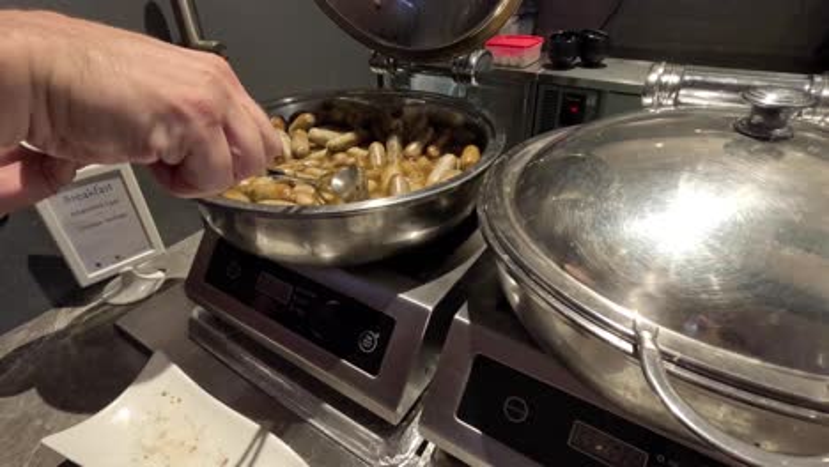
1. What's the depth to the white label card at column 101, row 223?
Roughly 92.7 centimetres.
